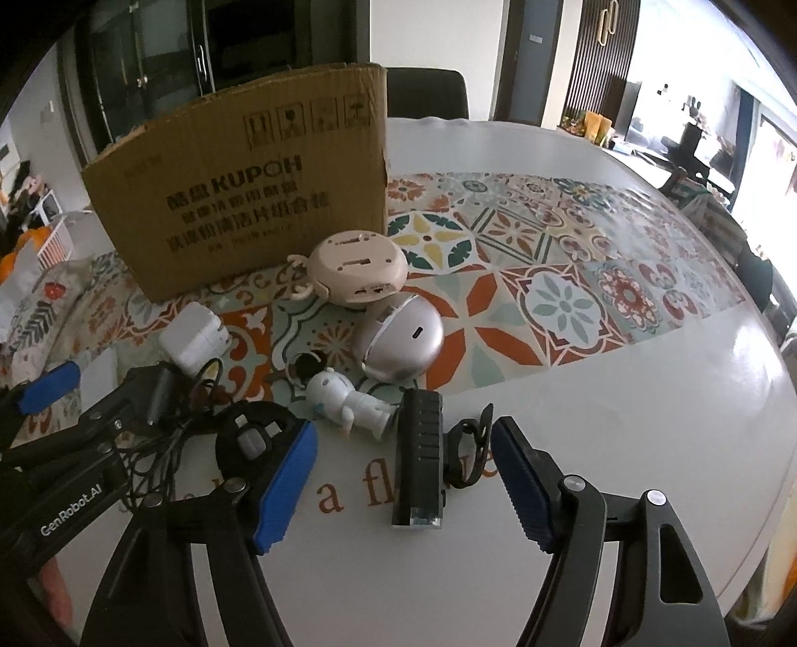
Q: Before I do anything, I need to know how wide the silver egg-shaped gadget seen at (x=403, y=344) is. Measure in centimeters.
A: ~5 centimeters
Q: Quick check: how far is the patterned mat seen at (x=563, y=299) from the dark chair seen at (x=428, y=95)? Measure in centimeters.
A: ~71 centimeters
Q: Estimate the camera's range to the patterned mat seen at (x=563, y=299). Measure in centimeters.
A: ~23 centimeters
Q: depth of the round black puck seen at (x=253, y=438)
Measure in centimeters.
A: ~14 centimeters
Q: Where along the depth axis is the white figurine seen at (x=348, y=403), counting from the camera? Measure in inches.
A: ~6 inches
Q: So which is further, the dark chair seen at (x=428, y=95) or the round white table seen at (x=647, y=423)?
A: the dark chair
